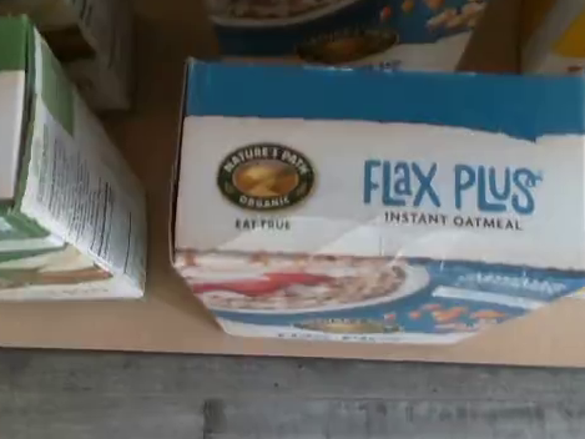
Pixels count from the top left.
am i right that the surface at (256, 25) is further from camera than the surface at (228, 276)
Yes or no? yes
Need depth of the surface at (141, 415) from the camera. 48.6 centimetres
Any idea how far the surface at (228, 276) is from the surface at (554, 363)? 25.1 centimetres
